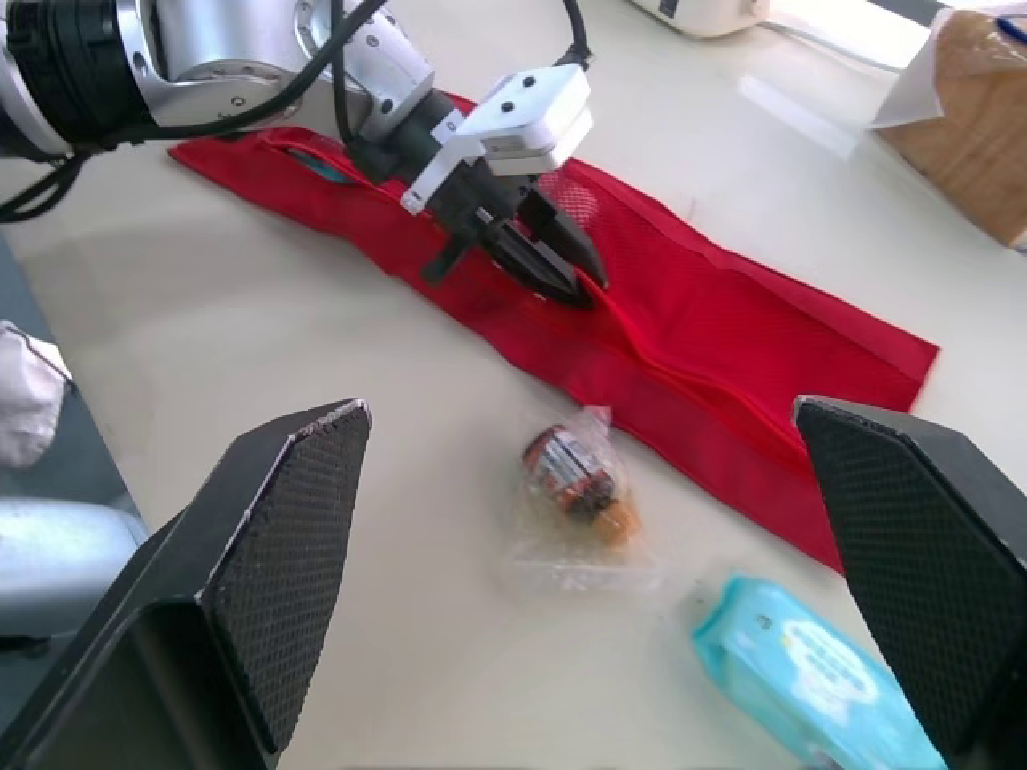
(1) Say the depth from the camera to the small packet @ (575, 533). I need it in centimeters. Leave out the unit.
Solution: 29.8
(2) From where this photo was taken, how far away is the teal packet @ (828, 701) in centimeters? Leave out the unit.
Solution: 24.0
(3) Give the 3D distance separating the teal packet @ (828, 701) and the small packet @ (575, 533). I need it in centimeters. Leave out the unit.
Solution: 12.3
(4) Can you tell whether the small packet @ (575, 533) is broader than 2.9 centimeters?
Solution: Yes.
